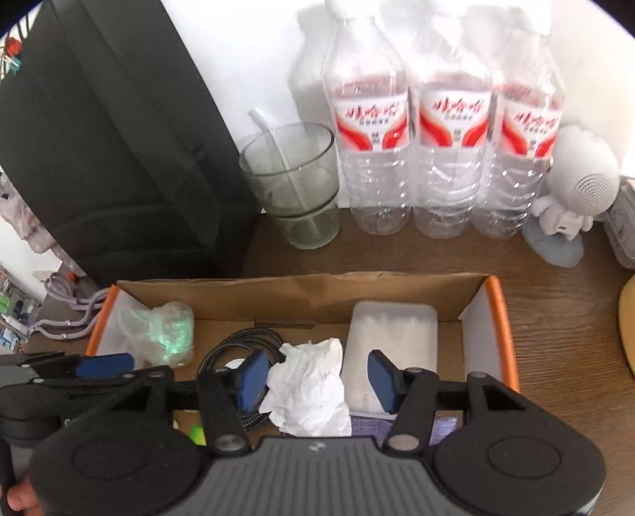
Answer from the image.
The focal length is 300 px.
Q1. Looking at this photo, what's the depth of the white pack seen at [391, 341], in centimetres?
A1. The camera is 19.2cm from the white pack seen at [391, 341].

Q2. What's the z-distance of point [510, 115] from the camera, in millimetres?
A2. Its depth is about 155mm.

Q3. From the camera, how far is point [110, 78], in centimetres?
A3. Estimated at 11.6cm.

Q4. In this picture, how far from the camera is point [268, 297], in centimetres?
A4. The camera is 22.4cm from point [268, 297].

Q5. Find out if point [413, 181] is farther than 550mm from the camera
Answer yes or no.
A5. No.

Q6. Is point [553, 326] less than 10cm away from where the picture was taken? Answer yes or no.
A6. No.

